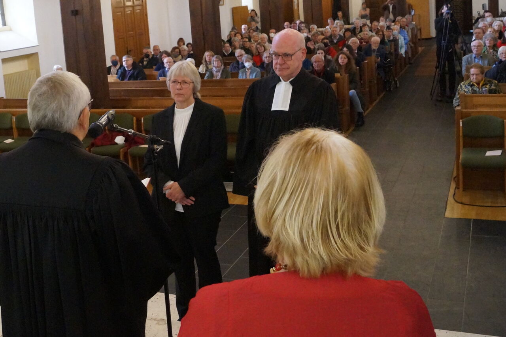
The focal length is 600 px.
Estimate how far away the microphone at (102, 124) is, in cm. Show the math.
Edge pixels: (87, 134), (115, 112)
Physical span parallel to the image plane ≈ 13.4 cm
Span in pixels = sqrt((115 - 87)^2 + (134 - 112)^2) = 36 px
Distance = focal length * physical span / span in pixels = 600 * 13.4 / 36 = 223.3 cm
